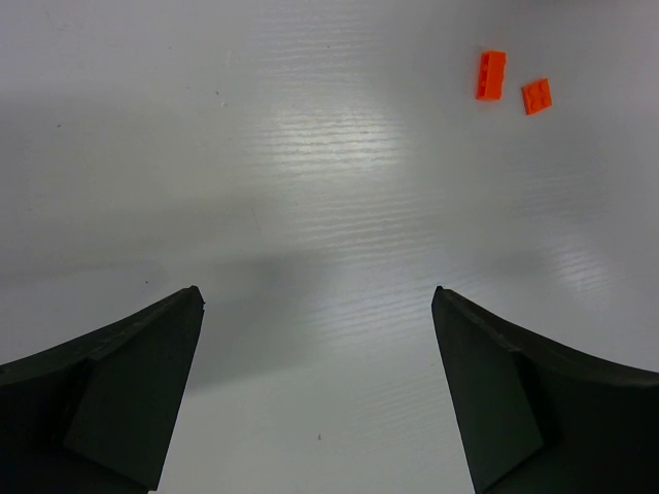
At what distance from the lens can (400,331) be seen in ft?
0.781

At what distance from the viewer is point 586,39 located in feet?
0.762

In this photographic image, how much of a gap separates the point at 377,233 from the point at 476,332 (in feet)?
0.394

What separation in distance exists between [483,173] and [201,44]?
0.161 meters

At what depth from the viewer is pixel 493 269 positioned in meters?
0.248

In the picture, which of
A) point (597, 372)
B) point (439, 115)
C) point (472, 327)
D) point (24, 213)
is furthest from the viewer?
point (439, 115)

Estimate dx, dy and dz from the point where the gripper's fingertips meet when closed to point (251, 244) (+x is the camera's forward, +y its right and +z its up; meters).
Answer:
(0.052, -0.034, 0.020)

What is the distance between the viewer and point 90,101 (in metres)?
0.167

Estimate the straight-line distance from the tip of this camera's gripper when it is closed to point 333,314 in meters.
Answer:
0.076

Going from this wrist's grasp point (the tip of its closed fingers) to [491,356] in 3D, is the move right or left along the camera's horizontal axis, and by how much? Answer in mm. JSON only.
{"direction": "right", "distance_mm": 44}

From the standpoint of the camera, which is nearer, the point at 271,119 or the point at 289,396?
the point at 271,119

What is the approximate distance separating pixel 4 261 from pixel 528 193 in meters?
0.272

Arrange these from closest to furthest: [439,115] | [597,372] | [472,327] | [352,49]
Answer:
[597,372] < [472,327] < [352,49] < [439,115]

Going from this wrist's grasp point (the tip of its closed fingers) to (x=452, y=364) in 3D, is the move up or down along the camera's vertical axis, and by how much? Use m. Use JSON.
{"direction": "down", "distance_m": 0.018}

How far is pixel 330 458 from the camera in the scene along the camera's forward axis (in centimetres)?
24.3

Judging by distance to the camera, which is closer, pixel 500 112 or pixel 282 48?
pixel 282 48

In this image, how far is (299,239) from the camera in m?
0.208

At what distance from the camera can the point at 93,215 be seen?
0.581 feet

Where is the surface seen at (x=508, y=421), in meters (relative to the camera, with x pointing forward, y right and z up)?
(0.086, 0.038, -0.038)

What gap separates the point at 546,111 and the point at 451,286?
11.7 centimetres

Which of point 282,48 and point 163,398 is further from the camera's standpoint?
point 282,48

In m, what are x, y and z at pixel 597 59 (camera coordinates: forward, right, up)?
(0.238, 0.157, 0.112)

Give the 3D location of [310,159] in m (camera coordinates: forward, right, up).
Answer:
(0.200, -0.011, 0.044)

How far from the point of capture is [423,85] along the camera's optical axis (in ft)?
0.687

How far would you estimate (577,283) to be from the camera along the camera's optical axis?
0.892ft

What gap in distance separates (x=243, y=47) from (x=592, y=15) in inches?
7.91

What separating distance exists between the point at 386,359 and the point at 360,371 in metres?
0.017
